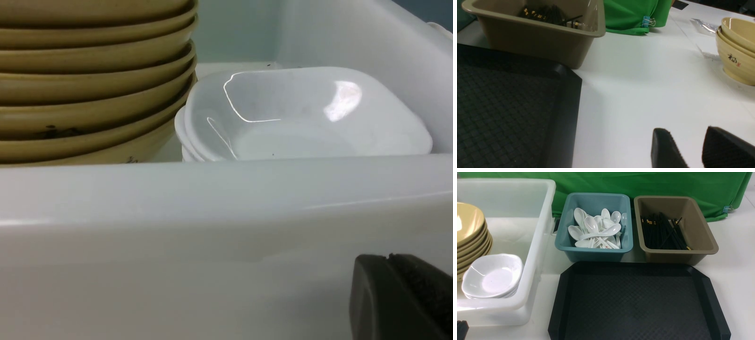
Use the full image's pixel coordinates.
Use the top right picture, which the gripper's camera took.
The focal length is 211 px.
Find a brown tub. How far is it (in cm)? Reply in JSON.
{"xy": [538, 41], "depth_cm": 37.5}
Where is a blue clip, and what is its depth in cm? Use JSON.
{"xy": [646, 21], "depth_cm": 66.0}
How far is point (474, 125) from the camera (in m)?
0.267
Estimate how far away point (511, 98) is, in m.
0.319
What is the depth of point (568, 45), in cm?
38.2
